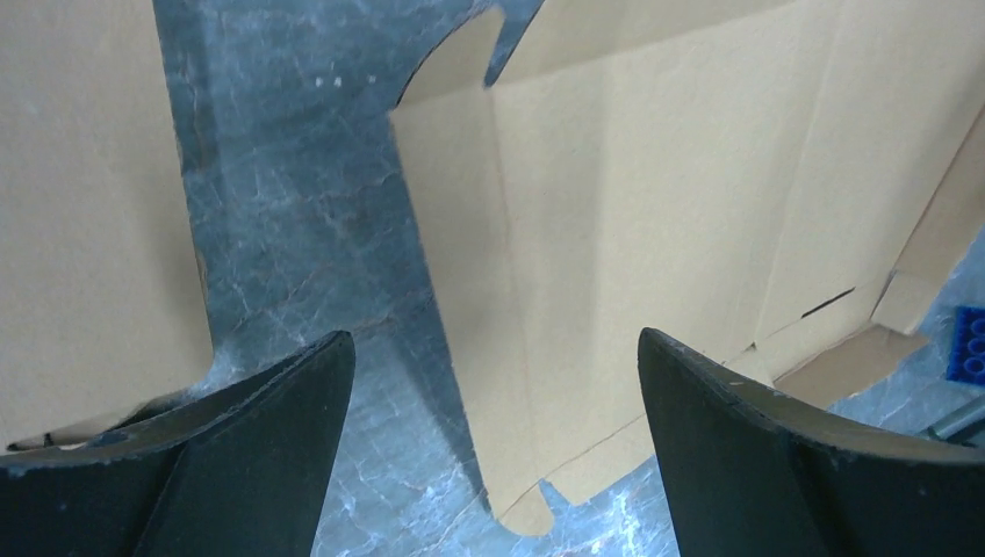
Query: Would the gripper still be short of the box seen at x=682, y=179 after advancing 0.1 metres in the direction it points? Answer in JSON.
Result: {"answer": false}
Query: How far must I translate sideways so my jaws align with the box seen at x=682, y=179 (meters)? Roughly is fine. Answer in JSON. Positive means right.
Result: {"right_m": 0.08}
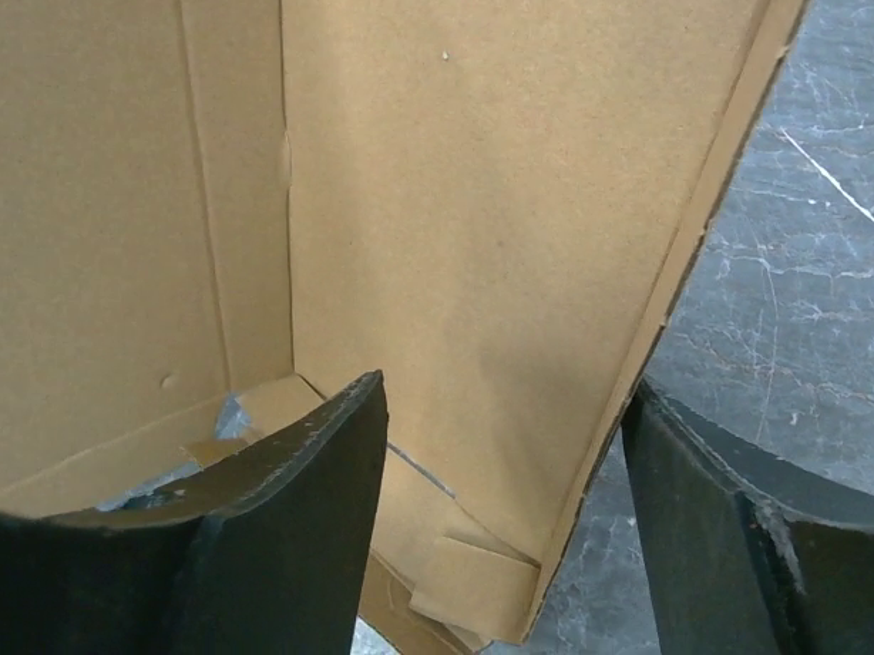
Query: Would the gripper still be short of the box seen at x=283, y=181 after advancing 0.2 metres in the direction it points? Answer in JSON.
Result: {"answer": false}
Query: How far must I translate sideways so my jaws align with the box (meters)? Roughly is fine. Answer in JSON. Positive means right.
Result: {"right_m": -0.07}
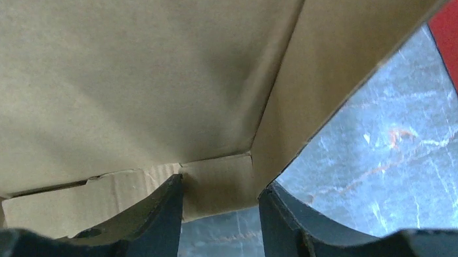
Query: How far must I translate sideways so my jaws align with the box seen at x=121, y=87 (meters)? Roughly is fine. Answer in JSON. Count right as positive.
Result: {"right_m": -0.03}
